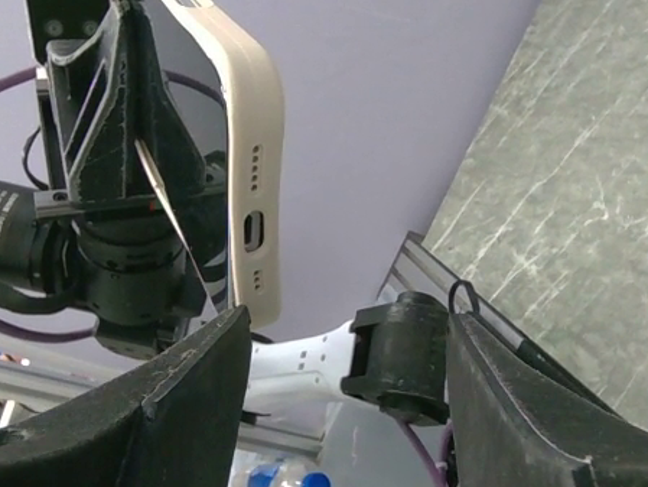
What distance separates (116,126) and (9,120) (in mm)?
497

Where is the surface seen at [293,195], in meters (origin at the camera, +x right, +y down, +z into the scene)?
(-0.034, -0.055, 0.731)

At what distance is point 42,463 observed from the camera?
0.061 m

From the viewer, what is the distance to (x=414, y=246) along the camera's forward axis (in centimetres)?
75.0

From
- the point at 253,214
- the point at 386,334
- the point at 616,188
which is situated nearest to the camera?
the point at 253,214

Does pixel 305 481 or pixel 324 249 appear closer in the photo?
pixel 305 481

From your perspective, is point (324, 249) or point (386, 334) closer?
point (386, 334)

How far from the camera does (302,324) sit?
2.583 ft

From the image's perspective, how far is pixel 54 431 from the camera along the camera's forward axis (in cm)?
7.9

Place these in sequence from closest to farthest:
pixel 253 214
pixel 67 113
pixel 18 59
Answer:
pixel 253 214
pixel 67 113
pixel 18 59

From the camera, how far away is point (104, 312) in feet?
1.193

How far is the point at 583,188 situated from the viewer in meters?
0.519

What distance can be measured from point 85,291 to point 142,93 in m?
0.167

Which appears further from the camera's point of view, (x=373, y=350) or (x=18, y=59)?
(x=18, y=59)

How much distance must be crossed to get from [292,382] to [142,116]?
1.091 ft

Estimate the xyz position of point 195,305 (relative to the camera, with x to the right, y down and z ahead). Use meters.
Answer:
(-0.081, 0.040, 0.406)

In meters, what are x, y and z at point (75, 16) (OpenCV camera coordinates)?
(-0.129, -0.118, 0.335)

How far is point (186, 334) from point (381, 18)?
1.415 feet

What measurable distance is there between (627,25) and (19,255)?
1.684 ft

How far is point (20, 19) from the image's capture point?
24.81 inches

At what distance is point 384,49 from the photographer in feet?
2.272

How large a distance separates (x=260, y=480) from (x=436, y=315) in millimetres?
455

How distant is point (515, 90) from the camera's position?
67.1 centimetres
